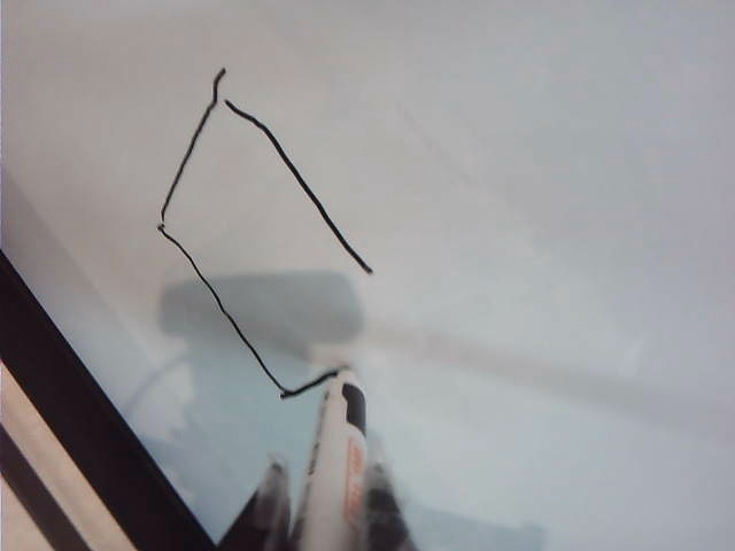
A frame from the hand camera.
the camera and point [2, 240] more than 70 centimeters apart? nope
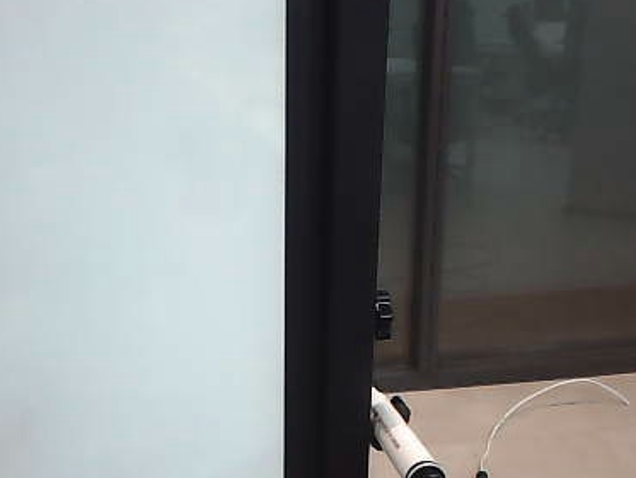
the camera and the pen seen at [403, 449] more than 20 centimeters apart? yep
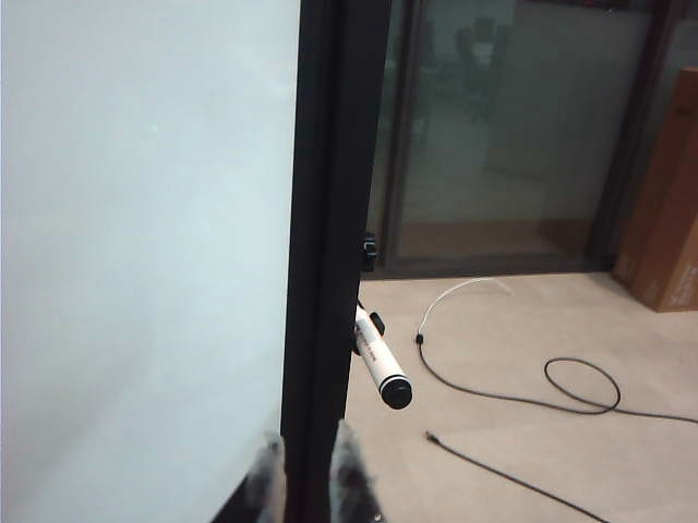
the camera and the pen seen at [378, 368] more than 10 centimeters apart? yep
